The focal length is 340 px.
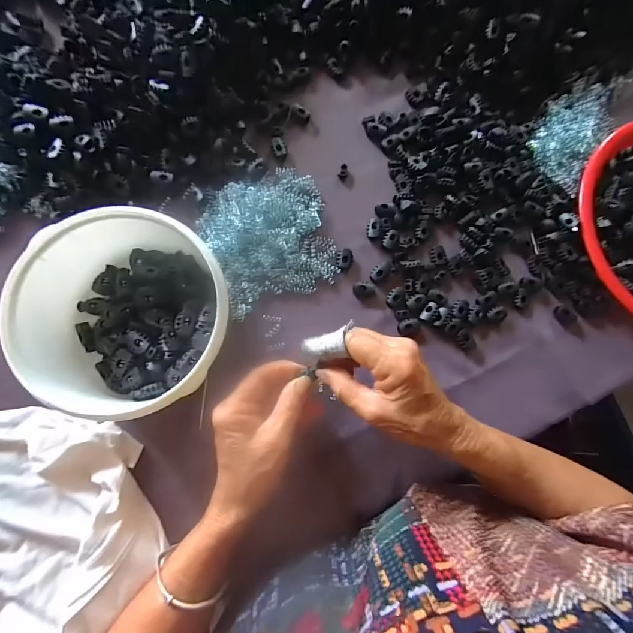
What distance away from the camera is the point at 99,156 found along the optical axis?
12.45 inches

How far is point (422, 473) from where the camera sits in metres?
0.337

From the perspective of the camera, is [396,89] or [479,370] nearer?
[479,370]

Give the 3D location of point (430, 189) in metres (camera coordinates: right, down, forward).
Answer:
(0.124, -0.139, 0.366)

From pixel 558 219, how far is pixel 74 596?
0.566 metres

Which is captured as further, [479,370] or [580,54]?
[580,54]

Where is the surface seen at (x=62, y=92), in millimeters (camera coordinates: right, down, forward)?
(-229, -201, 301)

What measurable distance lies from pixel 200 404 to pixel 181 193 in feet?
0.709

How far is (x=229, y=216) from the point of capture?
33.3 cm

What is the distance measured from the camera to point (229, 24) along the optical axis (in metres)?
0.334

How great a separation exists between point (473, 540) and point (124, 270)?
35.9 centimetres

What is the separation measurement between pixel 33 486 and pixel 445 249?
439 millimetres

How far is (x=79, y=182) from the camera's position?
0.318 m

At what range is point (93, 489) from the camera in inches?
11.06

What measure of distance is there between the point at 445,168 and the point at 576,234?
15.5 centimetres

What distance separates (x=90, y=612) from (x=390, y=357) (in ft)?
0.989

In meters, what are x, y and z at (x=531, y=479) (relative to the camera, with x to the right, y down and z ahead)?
(0.167, 0.126, 0.259)

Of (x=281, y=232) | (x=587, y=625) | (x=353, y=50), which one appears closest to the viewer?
(x=587, y=625)

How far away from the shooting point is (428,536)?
0.231 metres

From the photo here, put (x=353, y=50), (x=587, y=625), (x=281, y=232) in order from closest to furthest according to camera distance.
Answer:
(x=587, y=625), (x=281, y=232), (x=353, y=50)

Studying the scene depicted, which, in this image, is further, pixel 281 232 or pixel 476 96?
pixel 476 96

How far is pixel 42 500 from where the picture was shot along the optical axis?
0.909 feet

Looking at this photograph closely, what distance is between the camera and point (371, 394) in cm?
25.1
